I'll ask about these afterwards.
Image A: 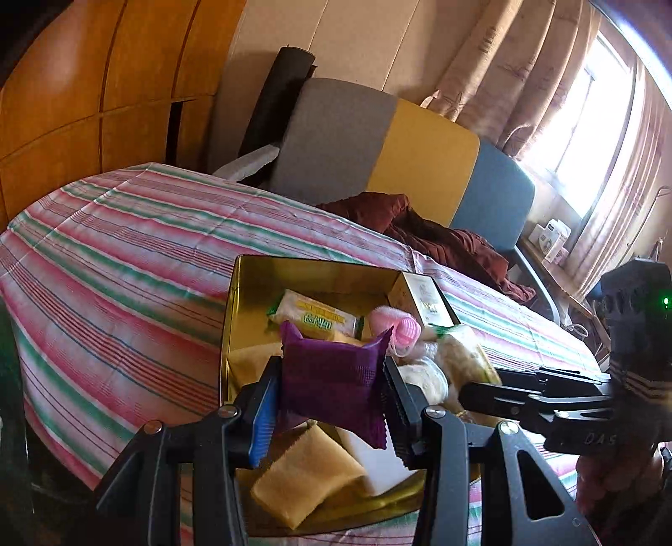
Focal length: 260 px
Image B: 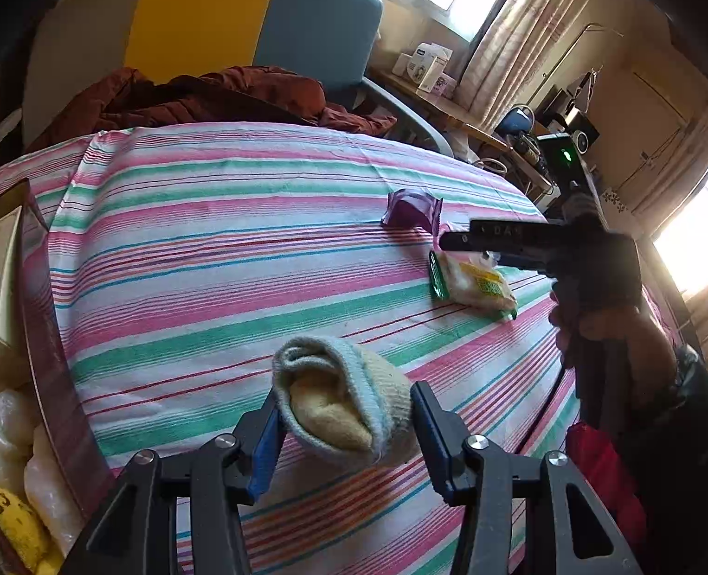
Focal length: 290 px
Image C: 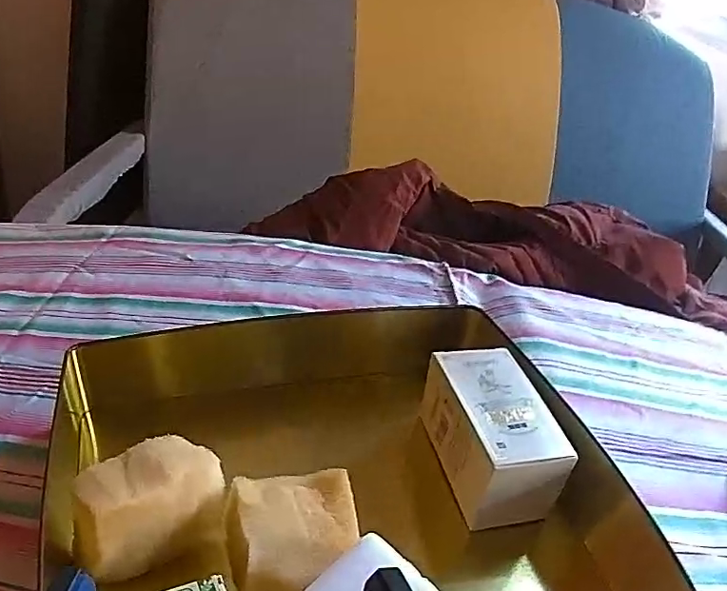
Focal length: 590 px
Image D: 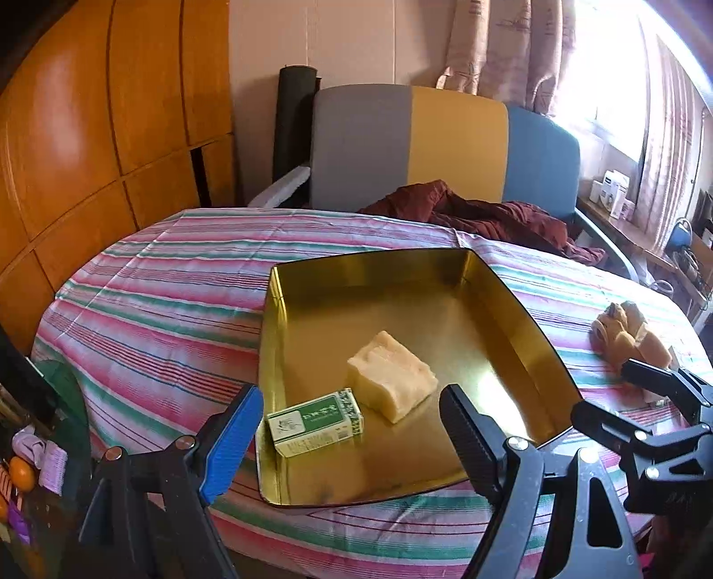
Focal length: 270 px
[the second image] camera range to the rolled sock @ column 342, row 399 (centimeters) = 9.5
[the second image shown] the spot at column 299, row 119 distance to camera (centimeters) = 38.3
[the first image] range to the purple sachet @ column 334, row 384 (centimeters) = 10.1
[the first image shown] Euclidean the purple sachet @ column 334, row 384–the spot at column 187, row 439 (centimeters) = 6.1
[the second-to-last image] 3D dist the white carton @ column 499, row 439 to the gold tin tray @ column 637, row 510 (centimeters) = 8.2
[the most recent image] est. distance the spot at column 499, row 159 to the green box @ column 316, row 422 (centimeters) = 106.3
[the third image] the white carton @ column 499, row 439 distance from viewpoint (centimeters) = 28.9
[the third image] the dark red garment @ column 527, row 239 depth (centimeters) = 69.9
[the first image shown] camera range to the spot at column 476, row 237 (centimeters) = 66.8
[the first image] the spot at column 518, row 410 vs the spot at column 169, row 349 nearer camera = spot at column 518, row 410
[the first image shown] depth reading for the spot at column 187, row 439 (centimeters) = 6.4
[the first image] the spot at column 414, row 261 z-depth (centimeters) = 49.0
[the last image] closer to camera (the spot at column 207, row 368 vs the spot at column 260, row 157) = spot at column 207, row 368
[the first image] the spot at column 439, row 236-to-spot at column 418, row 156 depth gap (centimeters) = 21.9
